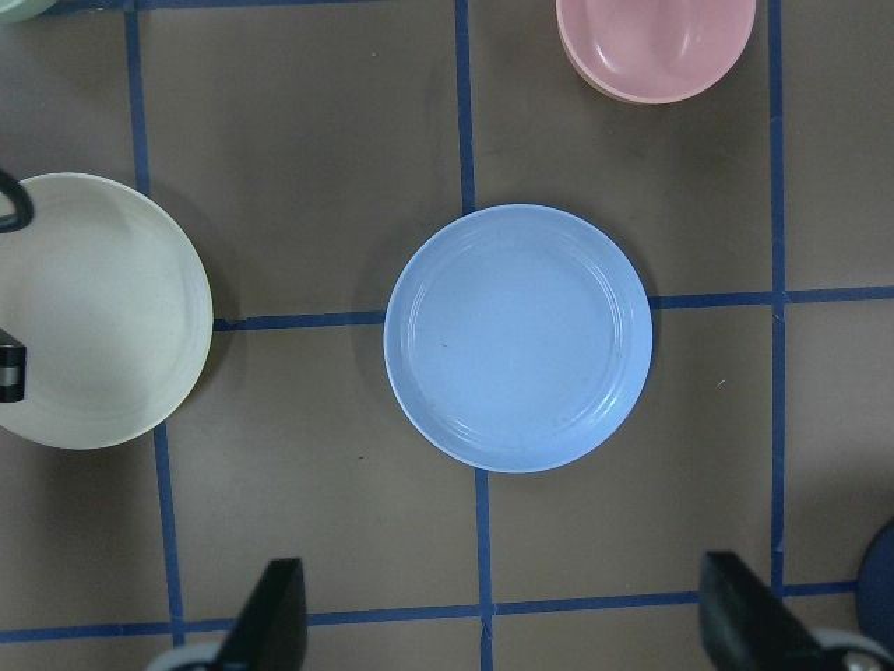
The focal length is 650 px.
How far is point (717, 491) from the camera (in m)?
0.520
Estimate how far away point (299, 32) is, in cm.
48.1
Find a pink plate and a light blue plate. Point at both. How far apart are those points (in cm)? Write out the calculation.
Pink plate: at (637, 49), depth ≈ 48.3 cm
Light blue plate: at (520, 320), depth ≈ 49.9 cm
Difference in the image plane ≈ 21.9 cm
Depth difference = 49.9 - 48.3 = 1.6 cm
Straight-line distance = sqrt(difference in the image plane^2 + depth difference^2) = sqrt(21.9^2 + 1.6^2) = 22.0 cm
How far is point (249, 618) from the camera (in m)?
0.120
